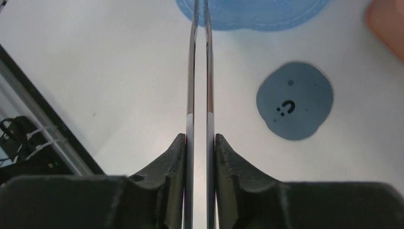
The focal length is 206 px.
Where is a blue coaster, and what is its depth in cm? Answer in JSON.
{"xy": [294, 100], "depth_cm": 23.9}
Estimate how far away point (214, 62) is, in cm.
25.7
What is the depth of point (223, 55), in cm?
25.4
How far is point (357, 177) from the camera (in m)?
0.23
